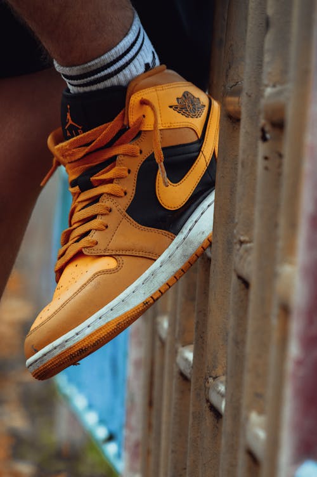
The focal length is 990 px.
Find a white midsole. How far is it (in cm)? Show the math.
Position in the image: (141, 285)
Edges: (30, 371), (213, 216)
Apparent size = √((213 − 30)² + (371 − 216)²) = 240 px
Physical size ≈ 21.6 cm
Distance from the camera = focal length × physical size ÷ apparent size = 990 × 21.6 ÷ 240 = 89.1 cm
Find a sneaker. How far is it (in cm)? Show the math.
Position in the image: (127, 210)
Edges: (45, 378), (175, 73)
Apparent size = √((175 − 45)² + (378 − 73)²) = 332 px
Physical size ≈ 30.3 cm
Distance from the camera = focal length × physical size ÷ apparent size = 990 × 30.3 ÷ 332 = 90.4 cm
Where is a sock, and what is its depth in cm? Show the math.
Position in the image: (113, 63)
Edges: (68, 86), (151, 44)
Apparent size = √((151 − 68)² + (86 − 44)²) = 93 px
Physical size ≈ 8.4 cm
Distance from the camera = focal length × physical size ÷ apparent size = 990 × 8.4 ÷ 93 = 89.4 cm
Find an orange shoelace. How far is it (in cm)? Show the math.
Position in the image: (99, 180)
Edges: (56, 280), (142, 99)
Apparent size = √((142 − 56)² + (280 − 99)²) = 200 px
Physical size ≈ 18.6 cm
Distance from the camera = focal length × physical size ÷ apparent size = 990 × 18.6 ÷ 200 = 92.1 cm
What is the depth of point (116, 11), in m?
0.879
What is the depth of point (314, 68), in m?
0.618
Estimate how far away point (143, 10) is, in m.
1.014
